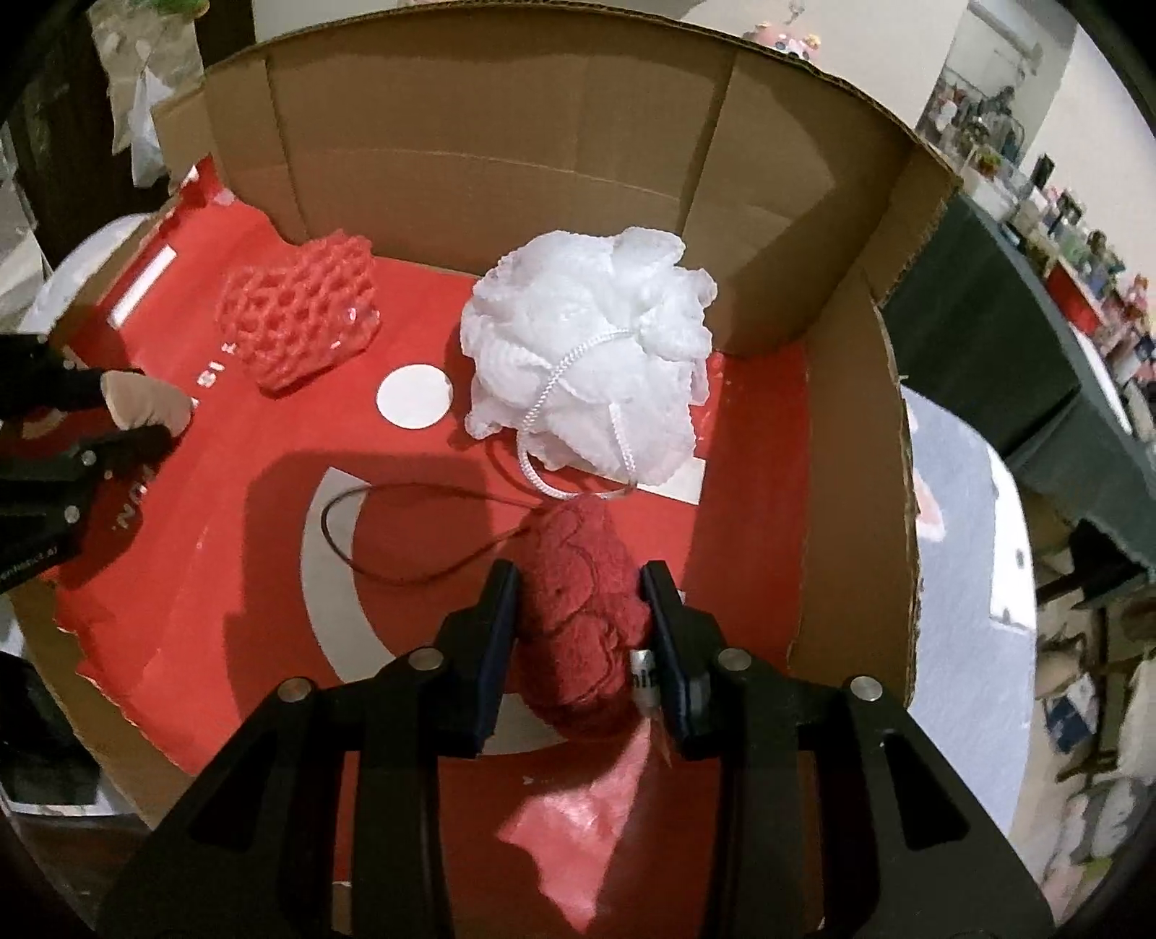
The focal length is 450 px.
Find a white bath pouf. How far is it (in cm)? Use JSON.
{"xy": [589, 361], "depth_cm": 12.4}
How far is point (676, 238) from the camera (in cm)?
13.2
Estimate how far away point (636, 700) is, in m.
0.09
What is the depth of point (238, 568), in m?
0.13
